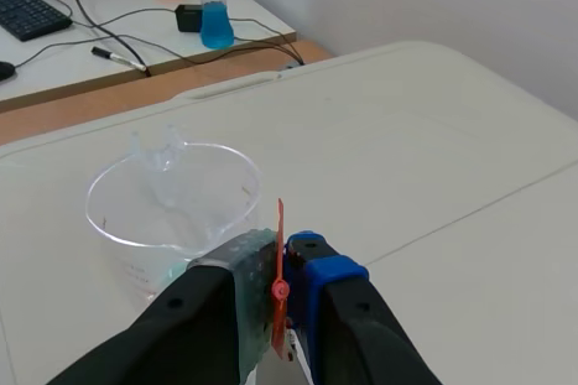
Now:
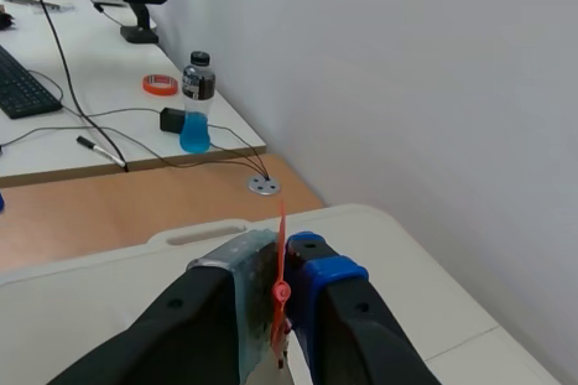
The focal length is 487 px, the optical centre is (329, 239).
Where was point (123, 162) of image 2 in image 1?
[143, 66]
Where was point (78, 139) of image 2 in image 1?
[93, 50]
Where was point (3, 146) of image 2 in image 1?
[17, 67]
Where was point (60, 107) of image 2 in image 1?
[70, 22]
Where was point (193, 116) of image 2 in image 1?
[211, 7]
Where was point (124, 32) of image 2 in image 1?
out of view
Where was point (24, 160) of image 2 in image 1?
[41, 78]
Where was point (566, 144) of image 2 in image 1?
out of view
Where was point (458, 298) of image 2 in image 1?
[552, 121]
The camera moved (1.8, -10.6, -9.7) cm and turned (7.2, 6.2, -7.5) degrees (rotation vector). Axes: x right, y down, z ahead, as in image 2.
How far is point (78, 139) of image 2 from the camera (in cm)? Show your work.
Same point in image 1: (93, 50)
Lens distortion: small
Corrected for the turn = (93, 50) rotated by (-7.2, -6.2, 7.5) degrees = (61, 76)
Parallax in y = 76 - 139 = -63 px
Pixels from centre = 76 - 239 = -163 px
Depth = (focal length * move down - pixels from centre * move ahead) / parallax = (487 * (-10.6) - (-163) * (-9.7)) / (-63) = (-5162.2 - 1581.1) / (-63) = -6743.3 / (-63) = 107.0 cm
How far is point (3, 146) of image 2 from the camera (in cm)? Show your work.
Same point in image 1: (17, 67)
Lens distortion: too large to triangulate
Estimated depth ~ 98.1 cm
